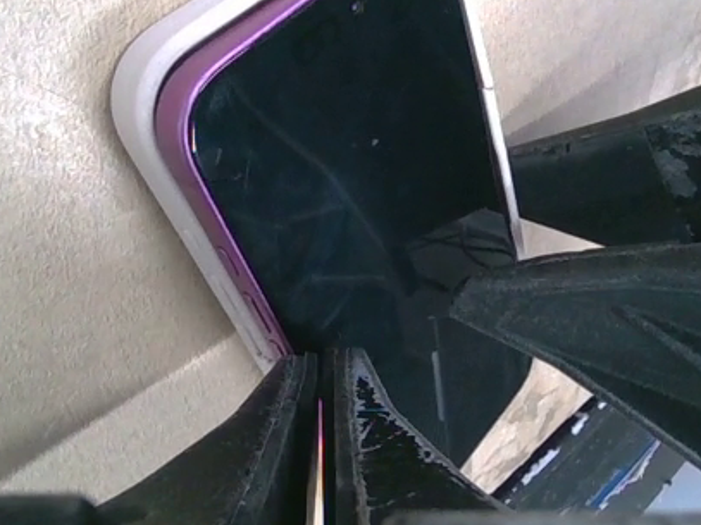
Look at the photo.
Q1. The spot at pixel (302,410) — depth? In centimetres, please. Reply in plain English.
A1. The camera sees the spot at pixel (302,410) at a depth of 11.4 cm.

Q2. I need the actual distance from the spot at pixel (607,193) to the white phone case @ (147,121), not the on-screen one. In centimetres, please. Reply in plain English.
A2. The Euclidean distance from the spot at pixel (607,193) to the white phone case @ (147,121) measures 12.0 cm.

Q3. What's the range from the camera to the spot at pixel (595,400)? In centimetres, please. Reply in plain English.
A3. Seen from the camera, the spot at pixel (595,400) lies at a depth of 31.4 cm.

